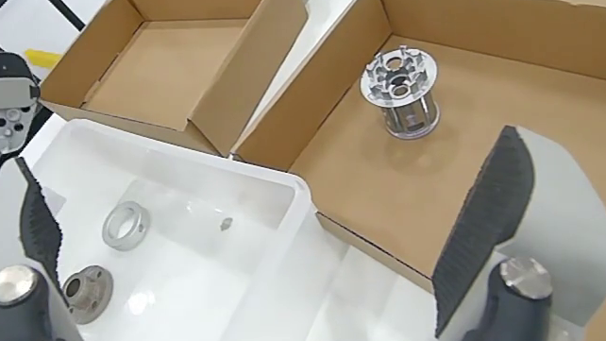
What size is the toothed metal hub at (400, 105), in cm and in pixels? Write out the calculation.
Physical size ≈ 7.4 cm
Opposite edges: (397, 48), (402, 138)
Apparent size = √((402 − 397)² + (138 − 48)²) = 90 px
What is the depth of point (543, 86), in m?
0.34
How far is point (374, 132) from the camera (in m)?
0.38
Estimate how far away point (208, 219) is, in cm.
41.1
